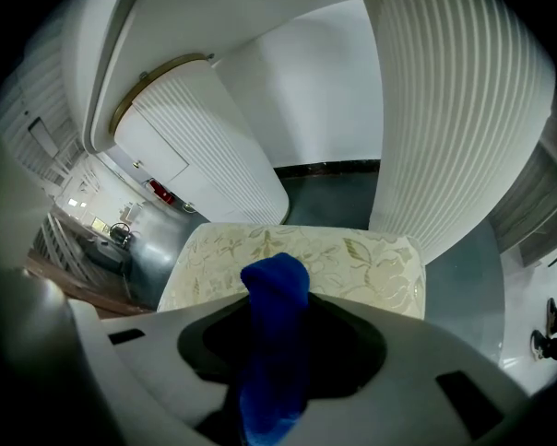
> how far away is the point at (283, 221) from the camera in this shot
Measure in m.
Roughly 0.700 meters from the viewpoint.
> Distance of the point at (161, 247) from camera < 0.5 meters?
nope
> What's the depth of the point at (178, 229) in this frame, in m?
About 1.189 meters from the camera.
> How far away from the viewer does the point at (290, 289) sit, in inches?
3.4 inches from the camera.
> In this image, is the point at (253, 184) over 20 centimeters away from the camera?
yep
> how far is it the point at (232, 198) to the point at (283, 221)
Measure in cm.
roughly 30.4 centimeters
